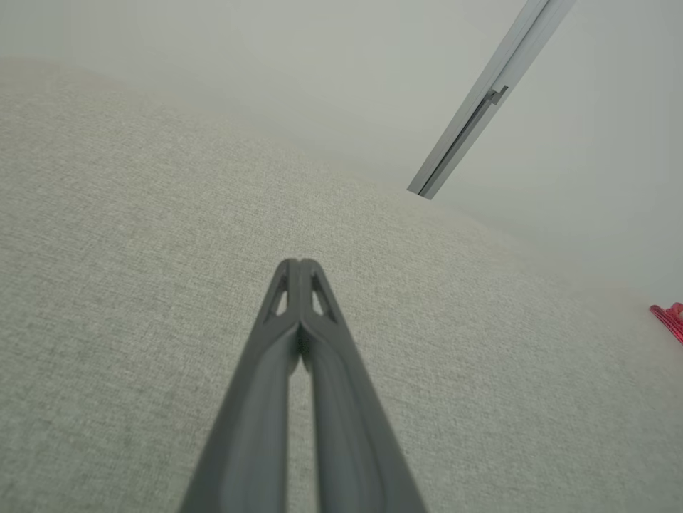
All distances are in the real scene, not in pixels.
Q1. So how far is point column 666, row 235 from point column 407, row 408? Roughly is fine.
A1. ~94 cm

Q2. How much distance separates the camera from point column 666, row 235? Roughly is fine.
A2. ~82 cm

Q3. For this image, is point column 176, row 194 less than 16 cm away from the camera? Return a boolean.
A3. false

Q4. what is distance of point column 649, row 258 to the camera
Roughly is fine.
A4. ~86 cm

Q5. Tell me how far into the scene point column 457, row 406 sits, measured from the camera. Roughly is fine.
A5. ~22 cm

